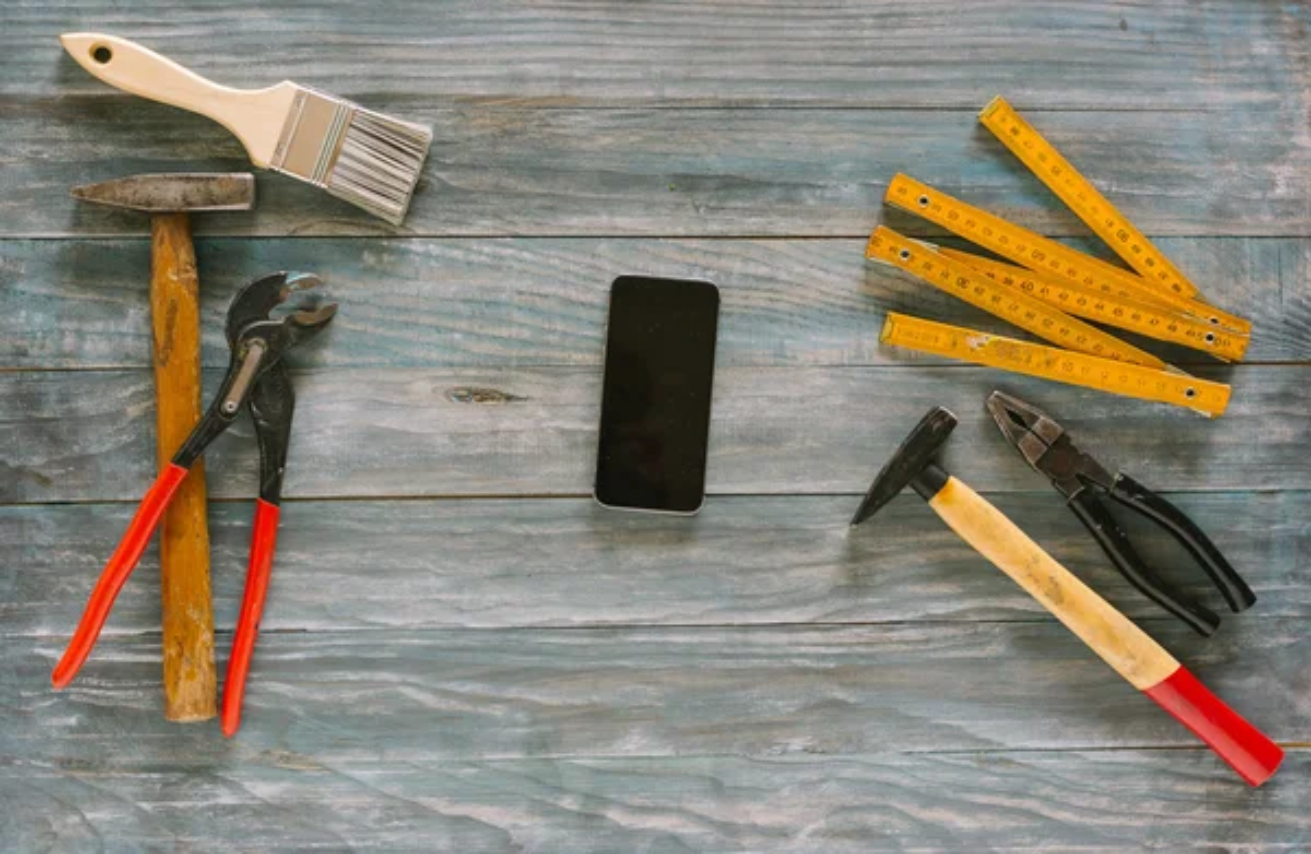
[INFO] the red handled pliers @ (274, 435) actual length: 272 mm
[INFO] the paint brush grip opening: 49 mm
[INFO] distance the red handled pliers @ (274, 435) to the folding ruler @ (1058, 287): 471 mm
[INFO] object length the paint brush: 221 mm
